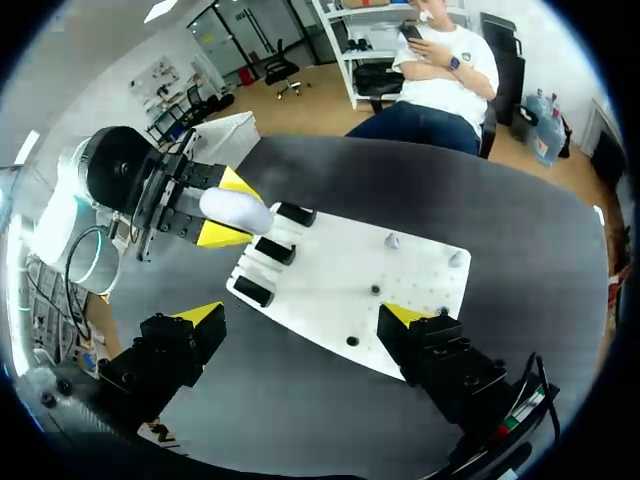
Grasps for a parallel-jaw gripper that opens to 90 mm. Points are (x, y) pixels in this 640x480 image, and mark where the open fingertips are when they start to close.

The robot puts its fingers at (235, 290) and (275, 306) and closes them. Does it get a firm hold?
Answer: Yes

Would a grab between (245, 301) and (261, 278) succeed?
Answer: Yes

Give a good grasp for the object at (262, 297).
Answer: [[248, 306], [264, 278]]

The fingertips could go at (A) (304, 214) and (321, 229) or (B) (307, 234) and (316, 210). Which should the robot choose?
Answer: B

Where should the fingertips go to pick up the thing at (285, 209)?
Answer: [[295, 242], [302, 196]]

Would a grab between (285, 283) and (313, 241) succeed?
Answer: No

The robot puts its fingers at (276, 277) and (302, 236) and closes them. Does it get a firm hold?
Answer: Yes

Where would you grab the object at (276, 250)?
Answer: [[268, 267], [287, 240]]

